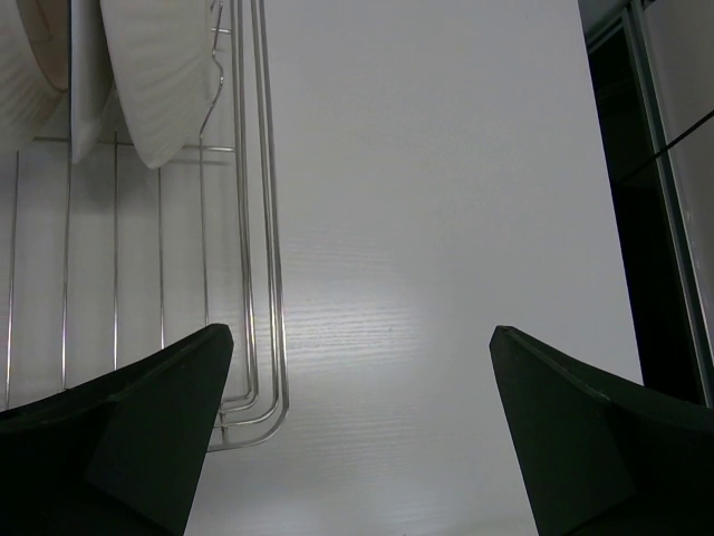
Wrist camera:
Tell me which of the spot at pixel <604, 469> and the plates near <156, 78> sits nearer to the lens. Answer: spot at pixel <604, 469>
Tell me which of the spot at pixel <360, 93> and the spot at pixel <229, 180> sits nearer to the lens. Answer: spot at pixel <229, 180>
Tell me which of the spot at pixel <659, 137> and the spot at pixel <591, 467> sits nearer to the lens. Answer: spot at pixel <591, 467>
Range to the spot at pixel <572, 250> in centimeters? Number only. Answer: 47.3
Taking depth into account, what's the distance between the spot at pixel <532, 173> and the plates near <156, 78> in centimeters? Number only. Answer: 38.6
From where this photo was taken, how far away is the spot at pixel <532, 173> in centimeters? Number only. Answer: 47.5
